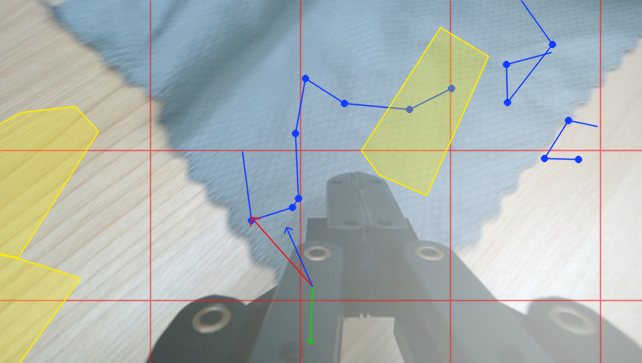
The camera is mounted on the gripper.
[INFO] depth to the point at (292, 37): 149 millimetres
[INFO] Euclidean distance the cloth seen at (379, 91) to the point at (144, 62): 106 millimetres
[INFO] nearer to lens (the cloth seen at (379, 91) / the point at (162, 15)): the cloth seen at (379, 91)
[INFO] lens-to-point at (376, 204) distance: 84 millimetres
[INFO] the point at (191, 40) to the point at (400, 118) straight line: 103 millimetres
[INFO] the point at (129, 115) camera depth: 135 millimetres
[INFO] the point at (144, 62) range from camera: 147 millimetres
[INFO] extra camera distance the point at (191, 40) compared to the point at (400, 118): 22 millimetres
